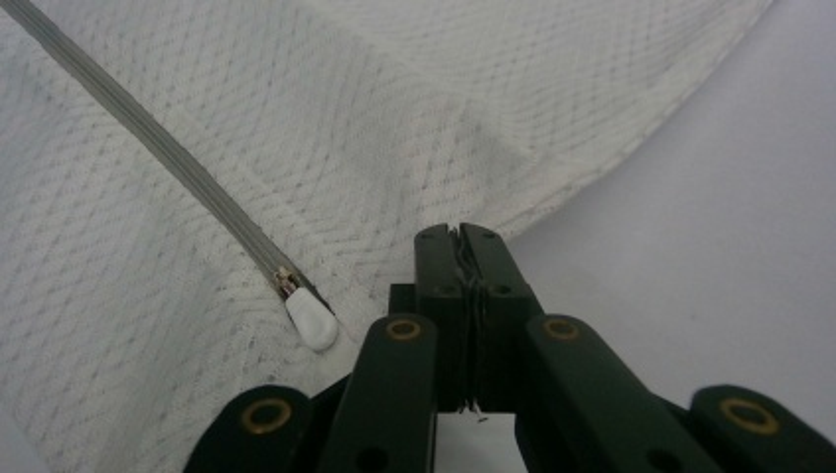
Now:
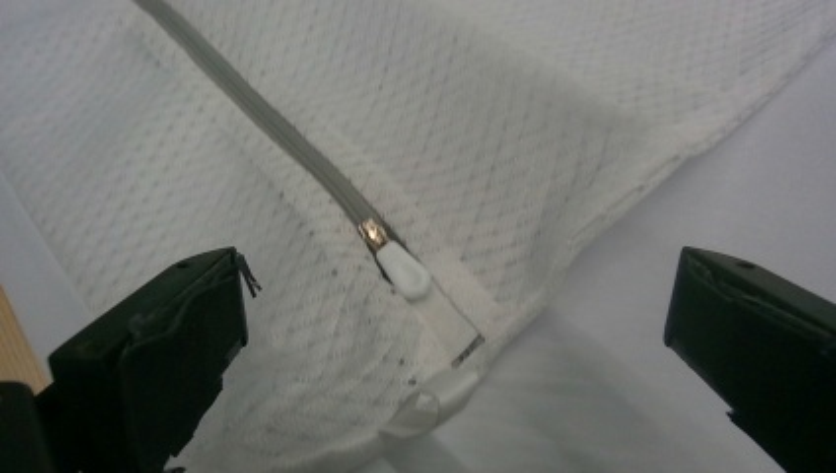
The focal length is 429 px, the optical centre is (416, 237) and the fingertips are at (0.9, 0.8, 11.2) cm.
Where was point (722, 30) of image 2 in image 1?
[644, 32]
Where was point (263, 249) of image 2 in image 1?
[176, 309]
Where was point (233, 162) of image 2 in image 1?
[143, 212]
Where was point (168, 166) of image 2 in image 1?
[69, 219]
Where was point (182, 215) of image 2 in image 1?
[89, 275]
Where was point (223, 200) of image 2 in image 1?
[134, 255]
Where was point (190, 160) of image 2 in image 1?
[94, 211]
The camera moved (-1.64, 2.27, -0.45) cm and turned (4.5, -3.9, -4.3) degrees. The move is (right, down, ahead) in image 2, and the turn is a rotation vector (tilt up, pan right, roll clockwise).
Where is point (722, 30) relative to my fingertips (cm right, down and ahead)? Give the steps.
Match in image 1: (644, 32)
Lens distortion: small
Corrected for the turn = (644, 32) rotated by (-4.5, 3.9, 4.3) degrees = (688, 83)
Disparity in y = 83 - 30 = 53 px
Pixels from centre = 83 - 237 = -154 px
Depth = (focal length × move down - pixels from centre × move ahead) / disparity = (429 × 2.27 - (-154) × (-0.45)) / 53 = (973.83 - 69.3) / 53 = 904.53 / 53 = 17.1 cm
Right of the camera ≈ 12.3 cm
Down from the camera ≈ -8.4 cm
From the fingertips = (right, down, depth) - fingertips = (12.3, -8.4, 17.1) - (0.9, 0.8, 11.2) = (11.4, -9.2, 5.9) cm
Between the fingers? no
